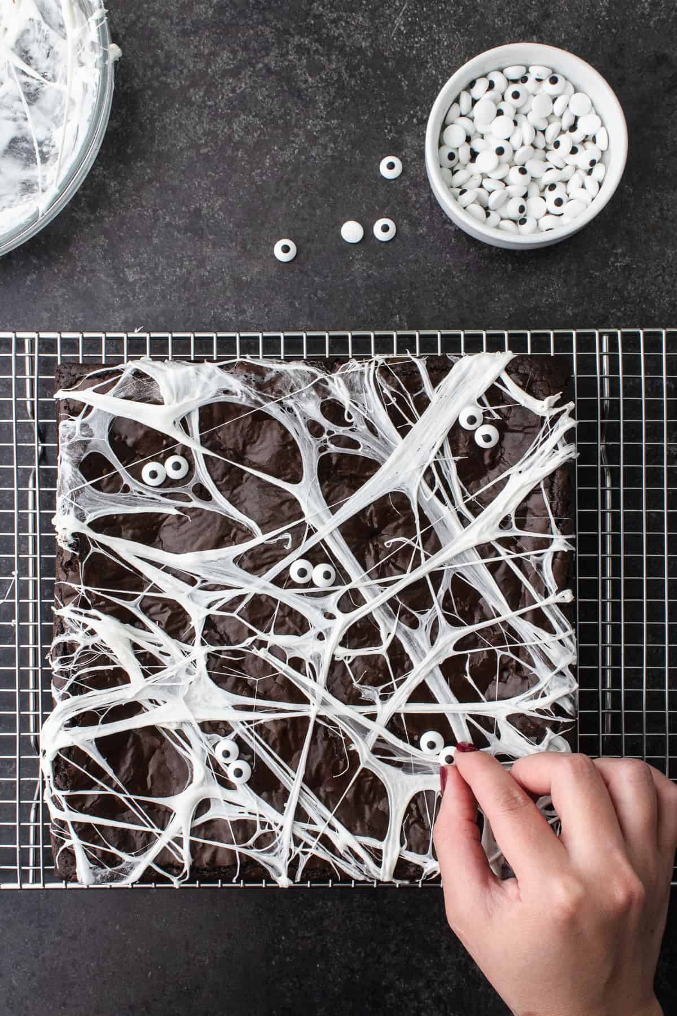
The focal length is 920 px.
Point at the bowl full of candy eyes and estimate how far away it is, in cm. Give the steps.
Position in the image: (525, 147)
Opposite edges: (466, 232), (581, 61)
Apparent size = √((581 − 466)² + (232 − 61)²) = 206 px
Real size ≈ 8.7 cm
Distance = focal length × real size ÷ apparent size = 920 × 8.7 ÷ 206 = 38.9 cm
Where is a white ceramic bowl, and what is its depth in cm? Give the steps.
Position in the image: (581, 83)
Opposite edges: (460, 226), (585, 63)
Apparent size = √((585 − 460)² + (226 − 63)²) = 205 px
Real size ≈ 8.5 cm
Distance = focal length × real size ÷ apparent size = 920 × 8.5 ÷ 205 = 38.1 cm
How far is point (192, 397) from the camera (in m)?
0.341
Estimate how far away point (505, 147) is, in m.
0.385
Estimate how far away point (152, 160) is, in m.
0.408
